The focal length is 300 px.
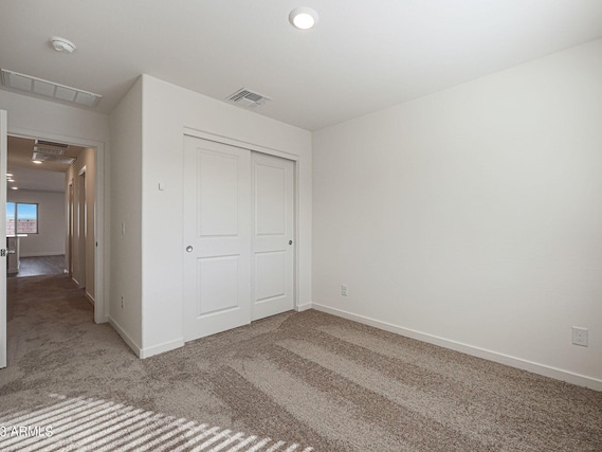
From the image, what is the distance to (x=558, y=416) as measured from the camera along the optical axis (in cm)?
180

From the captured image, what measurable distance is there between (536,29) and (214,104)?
9.21 ft

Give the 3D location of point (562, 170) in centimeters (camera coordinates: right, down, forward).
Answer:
(200, -42, 221)

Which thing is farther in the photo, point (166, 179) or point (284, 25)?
point (166, 179)

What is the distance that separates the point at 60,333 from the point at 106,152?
2068 millimetres

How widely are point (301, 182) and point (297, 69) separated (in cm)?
173

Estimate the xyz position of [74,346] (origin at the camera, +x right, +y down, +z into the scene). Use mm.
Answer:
(-2154, 1153, 2999)

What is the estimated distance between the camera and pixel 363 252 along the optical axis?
11.9ft

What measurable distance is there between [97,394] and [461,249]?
311 centimetres

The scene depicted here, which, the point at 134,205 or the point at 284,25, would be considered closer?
the point at 284,25

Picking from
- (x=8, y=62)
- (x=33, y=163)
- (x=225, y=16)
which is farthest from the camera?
(x=33, y=163)

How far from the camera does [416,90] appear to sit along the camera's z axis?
9.59 feet

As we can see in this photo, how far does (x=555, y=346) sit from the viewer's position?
2.24 meters

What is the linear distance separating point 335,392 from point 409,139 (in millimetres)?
2504

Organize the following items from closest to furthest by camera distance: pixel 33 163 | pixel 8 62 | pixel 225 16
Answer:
1. pixel 225 16
2. pixel 8 62
3. pixel 33 163

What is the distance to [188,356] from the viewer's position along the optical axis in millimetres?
2738

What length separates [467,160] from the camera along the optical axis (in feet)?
8.92

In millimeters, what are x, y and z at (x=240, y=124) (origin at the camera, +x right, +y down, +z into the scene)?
(-674, -1150, 3462)

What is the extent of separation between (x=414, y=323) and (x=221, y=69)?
3058 mm

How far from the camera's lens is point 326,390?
84.6 inches

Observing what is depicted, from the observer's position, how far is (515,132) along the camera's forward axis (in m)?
2.44

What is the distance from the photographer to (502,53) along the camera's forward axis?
7.48 ft
